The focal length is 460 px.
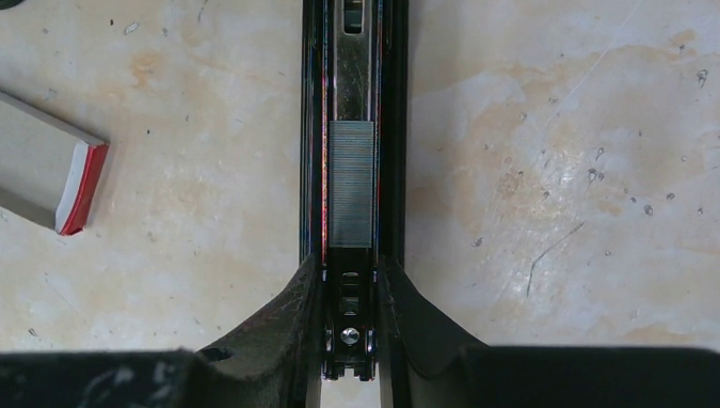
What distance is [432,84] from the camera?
5.88 inches

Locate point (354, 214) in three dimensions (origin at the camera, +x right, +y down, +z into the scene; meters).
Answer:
(-0.001, 0.003, 0.131)

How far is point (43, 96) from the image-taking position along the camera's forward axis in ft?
0.57

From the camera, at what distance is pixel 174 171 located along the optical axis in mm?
172

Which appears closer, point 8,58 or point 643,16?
point 643,16

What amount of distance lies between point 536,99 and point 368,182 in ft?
0.20

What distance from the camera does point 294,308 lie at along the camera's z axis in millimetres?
98

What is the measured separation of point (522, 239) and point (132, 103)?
0.482ft

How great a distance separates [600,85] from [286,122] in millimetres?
102

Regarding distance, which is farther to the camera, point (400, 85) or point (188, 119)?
point (188, 119)

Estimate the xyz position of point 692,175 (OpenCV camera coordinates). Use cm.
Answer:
(10.4, -0.9, 14.1)

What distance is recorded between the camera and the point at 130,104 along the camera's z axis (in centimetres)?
17.0

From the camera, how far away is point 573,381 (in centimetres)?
3.3

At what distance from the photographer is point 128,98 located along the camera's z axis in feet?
0.56

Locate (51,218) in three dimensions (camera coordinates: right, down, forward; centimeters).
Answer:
(-12.0, 0.6, 18.0)

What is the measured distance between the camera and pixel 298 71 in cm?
15.6

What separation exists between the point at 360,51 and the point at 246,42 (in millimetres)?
54

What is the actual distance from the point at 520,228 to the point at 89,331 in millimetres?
176

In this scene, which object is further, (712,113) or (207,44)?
(207,44)

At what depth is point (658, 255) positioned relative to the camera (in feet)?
0.48
